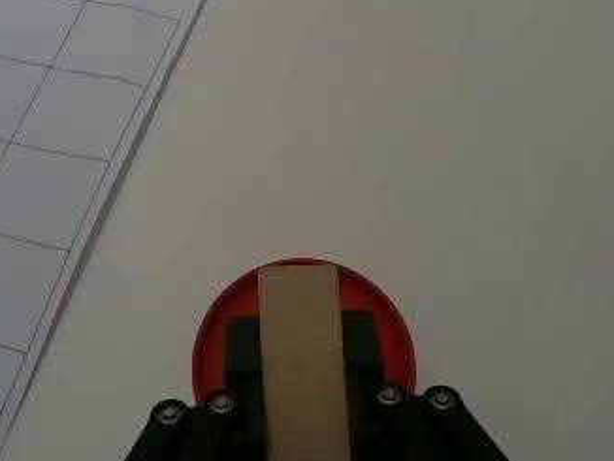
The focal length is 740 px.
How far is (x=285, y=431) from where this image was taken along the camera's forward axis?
0.523 feet

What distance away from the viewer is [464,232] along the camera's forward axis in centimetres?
25.2

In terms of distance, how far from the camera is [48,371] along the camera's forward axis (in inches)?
8.90

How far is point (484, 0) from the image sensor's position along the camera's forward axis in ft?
0.945

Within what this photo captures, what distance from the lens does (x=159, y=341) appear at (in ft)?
0.761

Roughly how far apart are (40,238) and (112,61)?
0.072 m

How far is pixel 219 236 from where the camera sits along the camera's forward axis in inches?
9.71

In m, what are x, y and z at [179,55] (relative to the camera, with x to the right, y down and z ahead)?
(-0.048, -0.066, 0.273)

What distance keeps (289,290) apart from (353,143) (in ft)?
0.339

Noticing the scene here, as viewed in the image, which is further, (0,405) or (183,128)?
(183,128)

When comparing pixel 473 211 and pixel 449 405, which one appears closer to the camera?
pixel 449 405

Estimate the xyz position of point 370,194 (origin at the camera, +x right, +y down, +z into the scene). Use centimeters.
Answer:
(2.1, -1.3, 25.6)

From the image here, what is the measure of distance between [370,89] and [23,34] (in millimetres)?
133

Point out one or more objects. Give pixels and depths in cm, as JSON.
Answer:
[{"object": "stamp", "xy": [300, 373], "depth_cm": 16.4}]

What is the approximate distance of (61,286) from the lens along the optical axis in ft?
0.776

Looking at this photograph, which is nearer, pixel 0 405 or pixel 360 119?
pixel 0 405

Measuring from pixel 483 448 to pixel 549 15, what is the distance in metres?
0.199

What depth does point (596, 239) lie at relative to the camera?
254 millimetres
